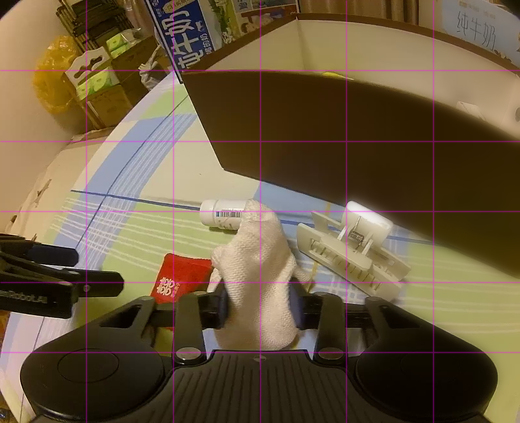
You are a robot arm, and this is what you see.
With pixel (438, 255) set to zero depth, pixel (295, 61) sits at 14.1 centimetres.
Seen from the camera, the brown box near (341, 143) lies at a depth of 14.8 centimetres.
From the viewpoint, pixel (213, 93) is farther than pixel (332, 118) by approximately 3.1 centimetres.
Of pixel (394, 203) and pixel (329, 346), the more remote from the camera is pixel (394, 203).
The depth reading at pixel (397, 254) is 17.3 centimetres.
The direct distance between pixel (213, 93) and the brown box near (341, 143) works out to 10.4 centimetres.
